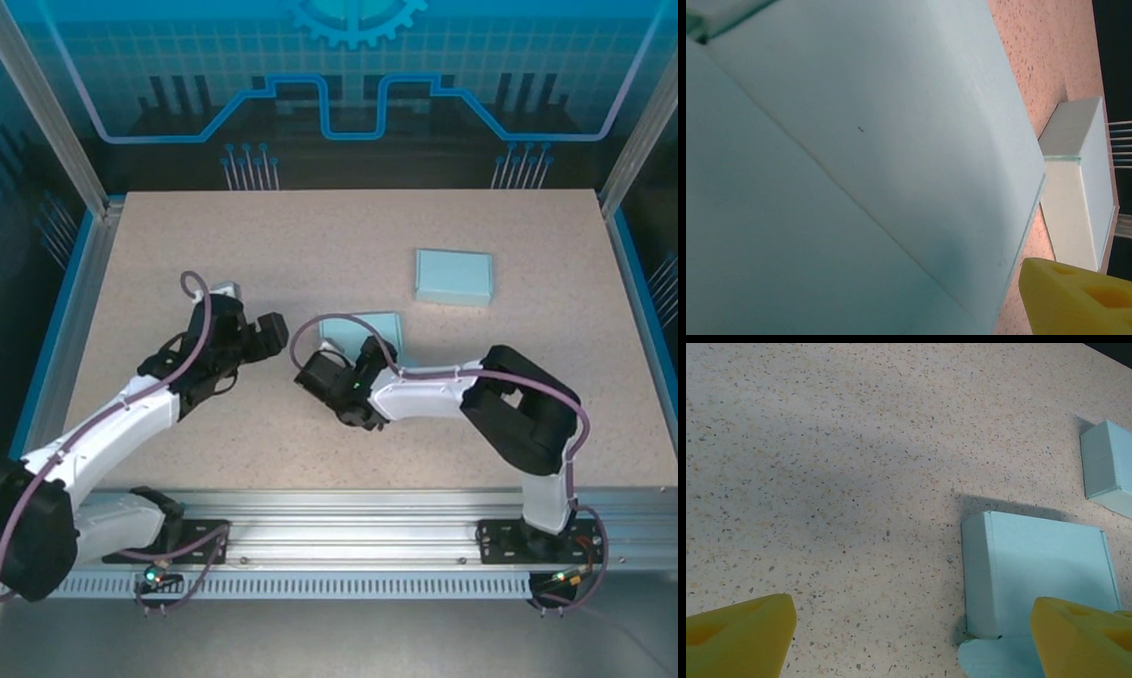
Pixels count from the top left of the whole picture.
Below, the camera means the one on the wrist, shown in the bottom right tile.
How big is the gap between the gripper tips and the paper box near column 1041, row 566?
190 mm
